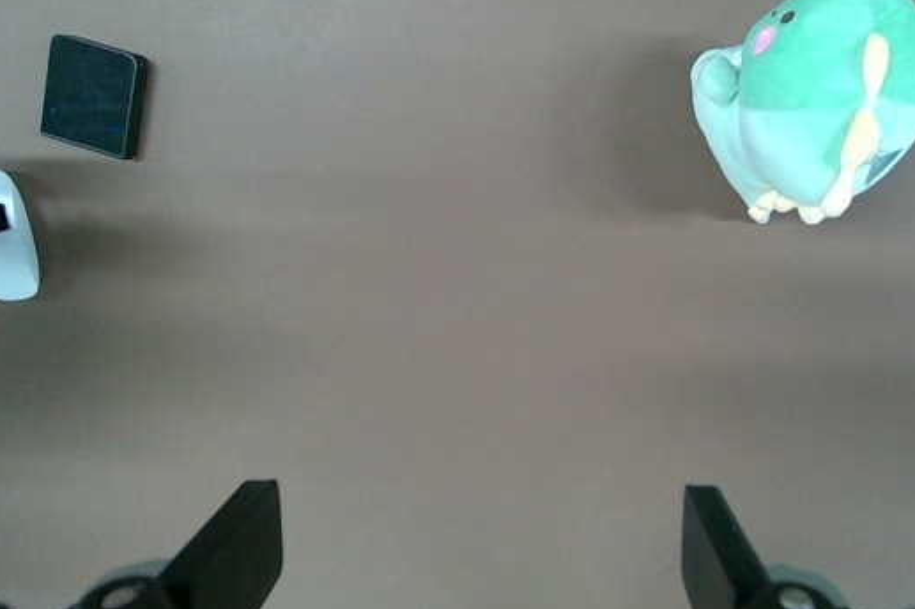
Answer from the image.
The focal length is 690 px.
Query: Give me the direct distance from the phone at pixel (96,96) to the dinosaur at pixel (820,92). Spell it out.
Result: fifty-three centimetres
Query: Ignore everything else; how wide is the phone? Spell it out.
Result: eight centimetres
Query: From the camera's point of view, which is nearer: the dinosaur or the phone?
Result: the dinosaur
